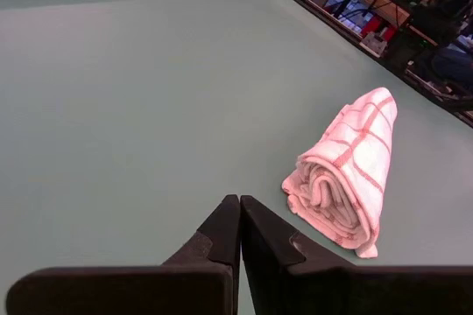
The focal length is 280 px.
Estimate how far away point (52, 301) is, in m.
0.036
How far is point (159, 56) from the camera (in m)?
0.318
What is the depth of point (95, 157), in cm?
20.1
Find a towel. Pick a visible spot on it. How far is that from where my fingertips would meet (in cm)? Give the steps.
Where the fingertips would meet: at (238, 210), depth ≈ 11.0 cm
Towel: at (350, 171), depth ≈ 22.6 cm
Ahead = object depth − fingertip depth = 22.6 − 11.0 = 11.6 cm
Right of the fingertips ≈ 10.0 cm
Down from the fingertips ≈ -1.1 cm
Distance = √(ahead² + right² + down²) = √(11.6² + 10.0² + (-1.1)²) = 15.4 cm
